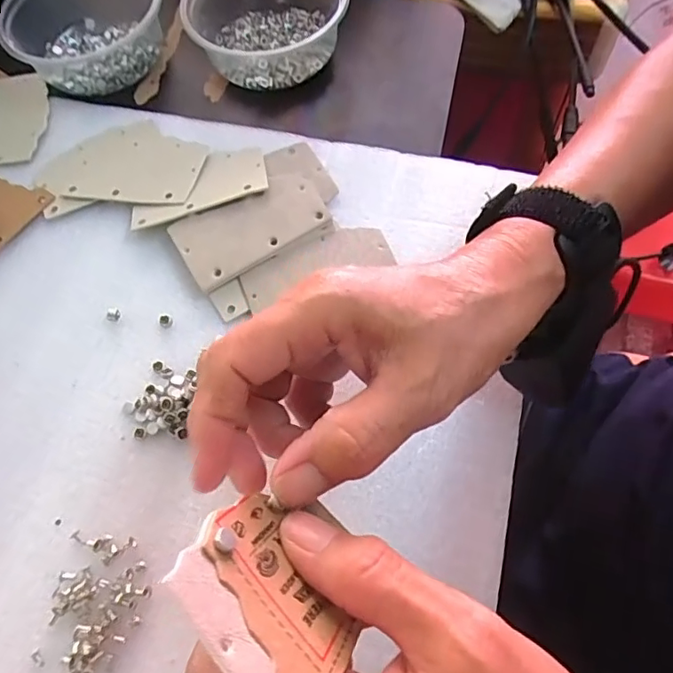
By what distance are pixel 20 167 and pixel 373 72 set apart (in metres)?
0.25

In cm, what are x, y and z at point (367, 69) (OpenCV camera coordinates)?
(2.3, -19.6, 40.3)

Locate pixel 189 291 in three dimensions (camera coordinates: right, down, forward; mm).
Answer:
(-85, -26, 315)

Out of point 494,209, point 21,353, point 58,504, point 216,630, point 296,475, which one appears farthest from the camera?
point 21,353

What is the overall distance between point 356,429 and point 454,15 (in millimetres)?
385

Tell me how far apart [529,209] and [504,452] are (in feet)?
0.39

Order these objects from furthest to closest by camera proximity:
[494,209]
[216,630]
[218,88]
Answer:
[218,88] > [494,209] > [216,630]

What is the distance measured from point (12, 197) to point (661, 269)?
0.63 m

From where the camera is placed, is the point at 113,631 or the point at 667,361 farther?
the point at 667,361

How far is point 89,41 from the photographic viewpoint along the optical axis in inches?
16.11

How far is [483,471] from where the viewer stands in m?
0.27

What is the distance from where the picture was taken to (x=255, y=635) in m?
0.14

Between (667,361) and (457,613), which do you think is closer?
(457,613)

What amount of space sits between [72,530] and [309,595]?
0.15m

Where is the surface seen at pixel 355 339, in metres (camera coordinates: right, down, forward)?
(0.006, 0.001, 0.185)

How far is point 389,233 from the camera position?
32.4 centimetres

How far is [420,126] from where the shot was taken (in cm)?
36.8

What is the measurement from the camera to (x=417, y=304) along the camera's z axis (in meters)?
0.19

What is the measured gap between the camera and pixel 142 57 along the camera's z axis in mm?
388

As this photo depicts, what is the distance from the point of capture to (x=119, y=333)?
1.010 feet

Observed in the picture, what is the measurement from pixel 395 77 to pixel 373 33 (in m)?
0.04

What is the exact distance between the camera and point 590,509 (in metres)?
0.35

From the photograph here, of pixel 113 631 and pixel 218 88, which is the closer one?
pixel 113 631
